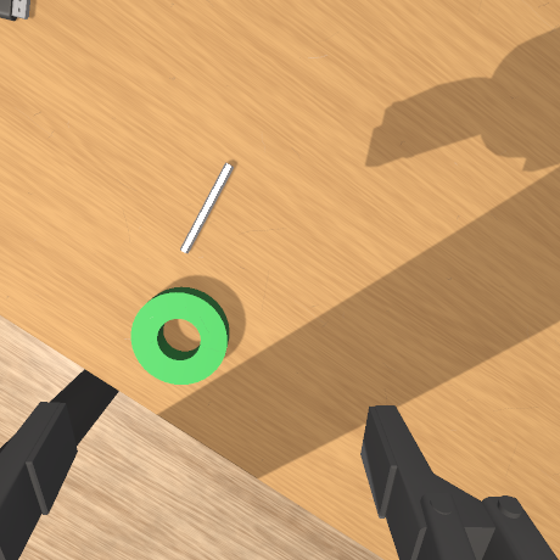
Check whether the roll of tape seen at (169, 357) sits less than 10 inches away from the jaw tips. True or false? Answer: true
In the gripper frame, what is the left/right and up/down move toward the driver bit? Answer: 0.9 inches left, 0.6 inches up
In the gripper frame, how far must I translate up or down so I'm aligned with the plug? Answer: 5.4 inches up
quick check: the plug left or right of the tool tip Answer: left
how much sideways and how much vertical for the gripper to target point (404, 115) Answer: 4.5 inches right, 2.9 inches up
